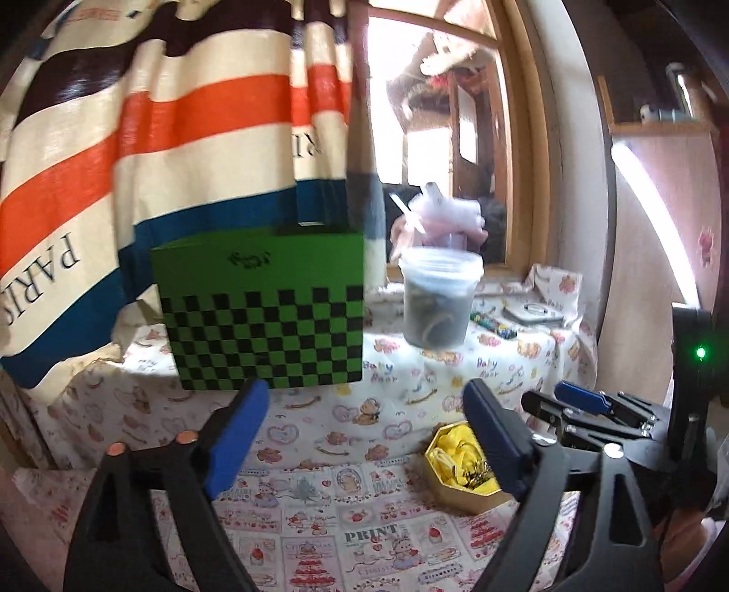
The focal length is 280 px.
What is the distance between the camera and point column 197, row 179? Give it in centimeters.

25.3 cm, roughly.

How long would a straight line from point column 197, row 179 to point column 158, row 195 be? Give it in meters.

They're about 0.050 m apart.

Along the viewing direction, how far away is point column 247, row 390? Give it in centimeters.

Close to 9.6 cm.

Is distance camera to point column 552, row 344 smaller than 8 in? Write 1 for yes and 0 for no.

0

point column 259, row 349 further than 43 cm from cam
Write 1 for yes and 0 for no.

0

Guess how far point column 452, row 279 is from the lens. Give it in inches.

It's about 11.0 in away.

